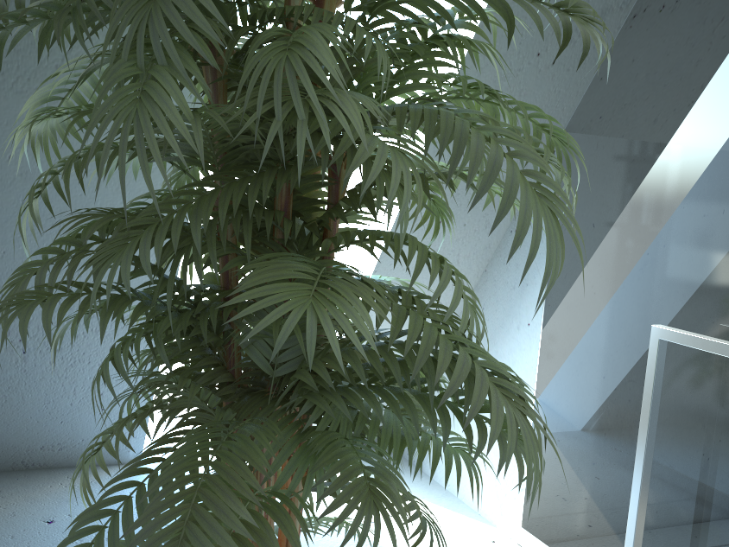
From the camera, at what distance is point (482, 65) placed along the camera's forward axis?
85.2 inches

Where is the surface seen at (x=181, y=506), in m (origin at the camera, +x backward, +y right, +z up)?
(-0.84, -0.20, -0.26)

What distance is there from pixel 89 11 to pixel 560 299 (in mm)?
1765

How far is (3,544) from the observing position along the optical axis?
227cm

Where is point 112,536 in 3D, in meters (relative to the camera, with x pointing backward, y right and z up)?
(-1.01, -0.34, -0.35)

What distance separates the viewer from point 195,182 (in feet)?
3.46

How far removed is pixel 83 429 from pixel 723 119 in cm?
231

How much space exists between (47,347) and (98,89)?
4.37 ft

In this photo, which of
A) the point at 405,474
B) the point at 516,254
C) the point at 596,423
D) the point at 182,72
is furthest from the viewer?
the point at 405,474

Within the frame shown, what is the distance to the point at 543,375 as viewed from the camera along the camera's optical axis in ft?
8.13

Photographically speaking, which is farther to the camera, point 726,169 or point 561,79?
point 561,79

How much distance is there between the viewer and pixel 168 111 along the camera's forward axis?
79 centimetres

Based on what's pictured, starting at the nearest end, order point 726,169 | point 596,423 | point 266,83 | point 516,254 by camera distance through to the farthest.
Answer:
point 266,83 → point 726,169 → point 596,423 → point 516,254

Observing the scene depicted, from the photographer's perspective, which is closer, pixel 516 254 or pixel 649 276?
pixel 649 276

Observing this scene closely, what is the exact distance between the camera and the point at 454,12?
1346mm

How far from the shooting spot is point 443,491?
2.98 metres

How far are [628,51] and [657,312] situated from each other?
734mm

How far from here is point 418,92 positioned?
2367mm

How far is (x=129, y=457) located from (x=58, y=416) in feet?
1.34

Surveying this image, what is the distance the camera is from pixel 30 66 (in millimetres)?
1786

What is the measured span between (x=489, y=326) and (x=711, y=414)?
978mm

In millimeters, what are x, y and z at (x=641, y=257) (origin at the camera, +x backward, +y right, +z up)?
(-2110, 752, 44)

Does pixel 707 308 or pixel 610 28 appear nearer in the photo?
pixel 707 308
